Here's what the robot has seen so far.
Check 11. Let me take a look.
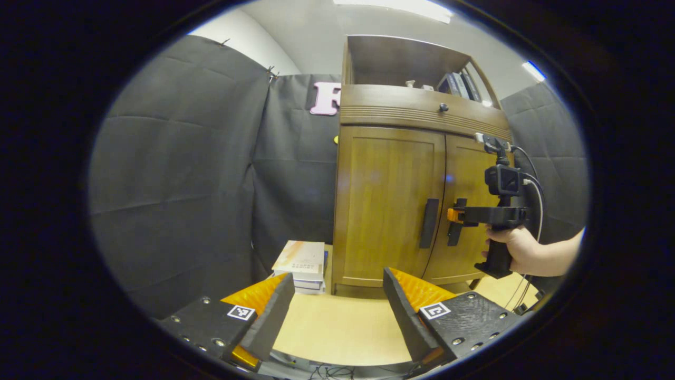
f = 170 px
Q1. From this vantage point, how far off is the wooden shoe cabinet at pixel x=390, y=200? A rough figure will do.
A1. It's roughly 15 inches from the lens.

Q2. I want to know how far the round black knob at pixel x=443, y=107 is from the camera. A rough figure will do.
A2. I'd estimate 13 inches.

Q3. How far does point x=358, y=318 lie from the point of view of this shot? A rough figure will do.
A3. Maybe 14 inches.

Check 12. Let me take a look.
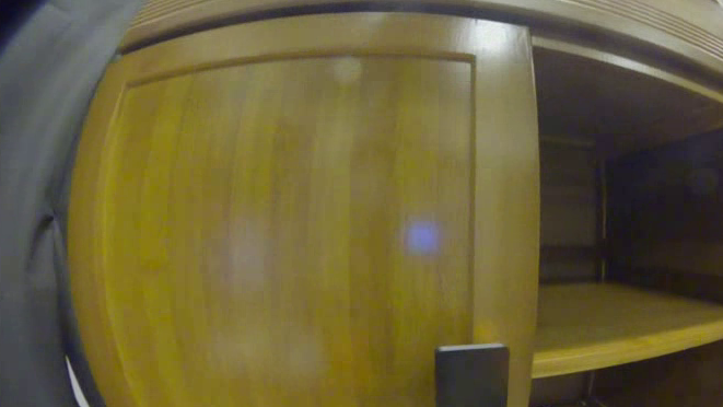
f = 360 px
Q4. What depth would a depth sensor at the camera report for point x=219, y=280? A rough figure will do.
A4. 6 inches, roughly.

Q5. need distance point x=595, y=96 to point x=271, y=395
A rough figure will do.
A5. ~14 inches

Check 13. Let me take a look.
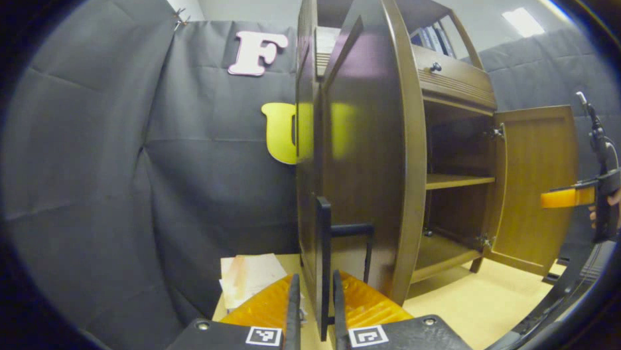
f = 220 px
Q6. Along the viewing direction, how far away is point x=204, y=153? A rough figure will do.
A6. Approximately 6 inches.

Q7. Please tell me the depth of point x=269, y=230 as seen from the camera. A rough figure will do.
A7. Maybe 7 inches.

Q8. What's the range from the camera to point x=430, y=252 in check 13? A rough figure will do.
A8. 4 inches or so.

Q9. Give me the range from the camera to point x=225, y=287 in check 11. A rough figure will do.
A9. Maybe 27 inches.

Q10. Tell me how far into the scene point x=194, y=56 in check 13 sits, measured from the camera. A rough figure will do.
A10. Its depth is about 6 inches.

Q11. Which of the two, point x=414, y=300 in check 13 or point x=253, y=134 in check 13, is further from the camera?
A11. That's point x=253, y=134 in check 13.

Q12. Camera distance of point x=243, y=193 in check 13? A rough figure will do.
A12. The depth is 7 inches.

